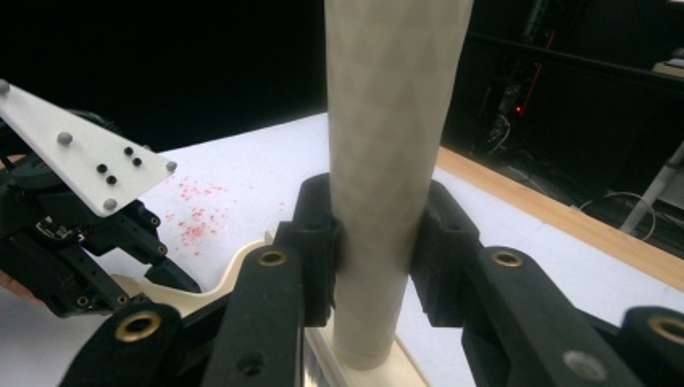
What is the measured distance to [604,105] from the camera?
1.472m

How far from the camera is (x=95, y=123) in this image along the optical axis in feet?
0.640

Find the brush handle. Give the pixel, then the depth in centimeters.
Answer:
[387, 162], 7.1 centimeters

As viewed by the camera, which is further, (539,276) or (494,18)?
(494,18)

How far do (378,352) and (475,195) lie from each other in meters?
0.363

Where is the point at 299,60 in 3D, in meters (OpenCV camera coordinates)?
(-0.146, -0.460, 1.213)

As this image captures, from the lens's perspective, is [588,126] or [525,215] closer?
[525,215]

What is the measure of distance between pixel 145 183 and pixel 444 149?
49.3 centimetres

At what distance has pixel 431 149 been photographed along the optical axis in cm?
7.4

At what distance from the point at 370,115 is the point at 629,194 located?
1756 millimetres

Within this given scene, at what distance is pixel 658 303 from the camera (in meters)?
0.317

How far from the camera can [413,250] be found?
0.299 ft

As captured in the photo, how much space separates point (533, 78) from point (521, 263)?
2.015 m

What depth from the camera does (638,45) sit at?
4.748ft

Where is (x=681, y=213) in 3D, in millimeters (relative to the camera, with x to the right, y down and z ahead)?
(1296, 78, 1329)

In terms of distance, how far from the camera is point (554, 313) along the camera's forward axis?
0.056m

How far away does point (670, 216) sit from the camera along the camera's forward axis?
134.7 cm

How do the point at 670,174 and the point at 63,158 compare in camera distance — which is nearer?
the point at 63,158
